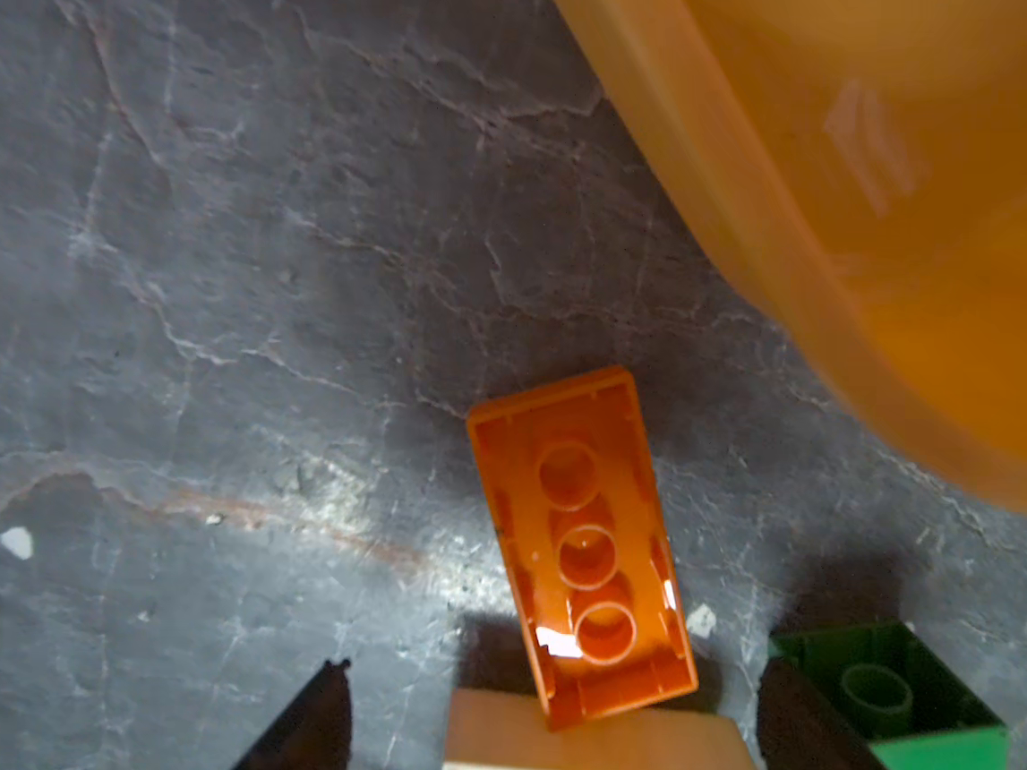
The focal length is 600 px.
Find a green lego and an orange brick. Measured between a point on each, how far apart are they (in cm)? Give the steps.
Green lego: pixel (904, 703), depth ~ 12.0 cm
Orange brick: pixel (558, 441), depth ~ 11.3 cm
Gap in the image plane ~ 8.5 cm
Depth gap = 12.0 - 11.3 = 0.7 cm
Total distance = sqrt(gap in the image plane**2 + depth gap**2) = sqrt(8.5**2 + 0.7**2) = 8.5 cm
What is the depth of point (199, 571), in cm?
12.5
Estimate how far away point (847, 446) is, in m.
0.132
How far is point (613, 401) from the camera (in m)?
0.113
